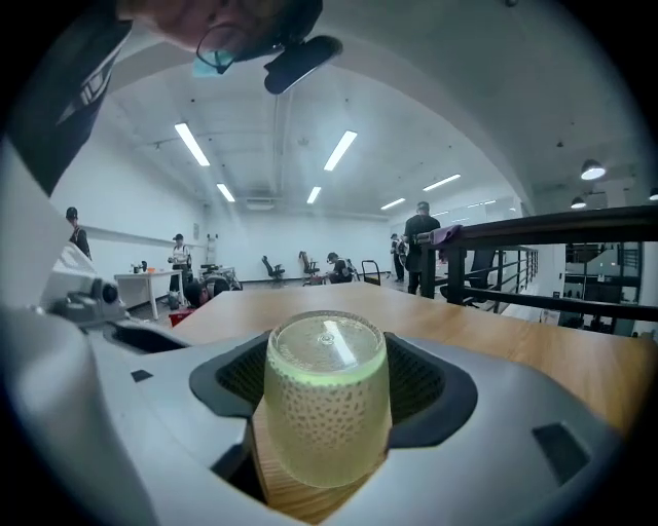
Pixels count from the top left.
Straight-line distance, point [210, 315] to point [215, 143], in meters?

4.09 m

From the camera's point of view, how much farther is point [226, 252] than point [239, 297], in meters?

4.78 m

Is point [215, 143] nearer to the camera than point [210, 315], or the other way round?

point [210, 315]

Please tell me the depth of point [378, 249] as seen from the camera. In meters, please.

6.70 m

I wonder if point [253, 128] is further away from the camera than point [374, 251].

no

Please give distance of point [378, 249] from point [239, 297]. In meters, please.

6.60 m

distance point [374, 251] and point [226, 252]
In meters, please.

6.17 m

